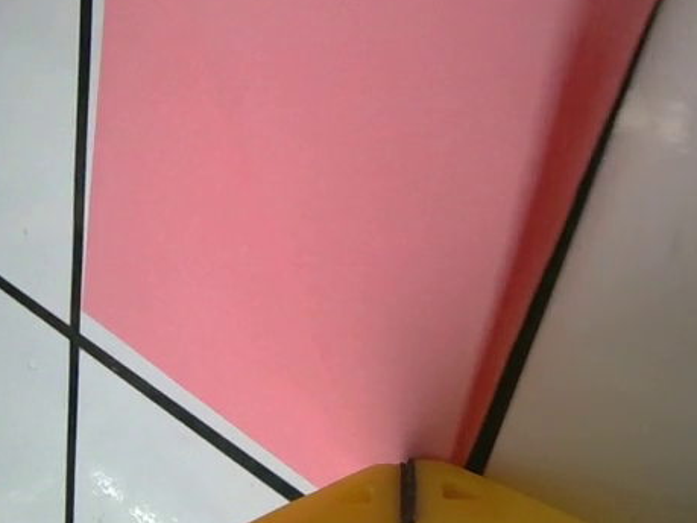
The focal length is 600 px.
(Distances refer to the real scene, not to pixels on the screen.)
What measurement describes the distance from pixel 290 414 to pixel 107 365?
5.6cm

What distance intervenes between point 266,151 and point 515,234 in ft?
0.146

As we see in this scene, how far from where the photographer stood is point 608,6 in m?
0.066

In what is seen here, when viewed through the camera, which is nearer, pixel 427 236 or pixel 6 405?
pixel 427 236

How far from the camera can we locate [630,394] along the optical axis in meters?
0.074

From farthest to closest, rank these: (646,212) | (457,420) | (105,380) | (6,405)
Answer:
(6,405), (105,380), (457,420), (646,212)

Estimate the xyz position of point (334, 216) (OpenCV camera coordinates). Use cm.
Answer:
(-0.2, -0.7, 9.5)

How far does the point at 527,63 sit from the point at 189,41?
6.1 centimetres

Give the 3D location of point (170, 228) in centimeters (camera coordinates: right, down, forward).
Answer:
(-3.4, -0.6, 11.9)

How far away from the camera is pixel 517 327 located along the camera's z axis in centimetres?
8.1

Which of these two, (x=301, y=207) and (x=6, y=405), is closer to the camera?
(x=301, y=207)

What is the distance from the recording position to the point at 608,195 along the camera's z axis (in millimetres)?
71

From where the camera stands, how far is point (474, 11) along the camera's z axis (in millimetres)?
76

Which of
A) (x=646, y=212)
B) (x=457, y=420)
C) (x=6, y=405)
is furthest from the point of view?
(x=6, y=405)

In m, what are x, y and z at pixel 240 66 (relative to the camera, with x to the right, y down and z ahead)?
(-0.017, -0.032, 0.100)

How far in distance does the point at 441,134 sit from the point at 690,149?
0.031 m

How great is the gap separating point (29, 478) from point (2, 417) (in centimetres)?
1.9

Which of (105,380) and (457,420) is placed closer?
(457,420)

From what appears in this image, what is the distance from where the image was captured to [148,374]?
0.439ft

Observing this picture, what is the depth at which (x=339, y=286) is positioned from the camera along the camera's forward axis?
98 mm

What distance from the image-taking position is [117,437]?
14.7 cm

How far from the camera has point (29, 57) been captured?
13.5 centimetres

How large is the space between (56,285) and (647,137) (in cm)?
13.3
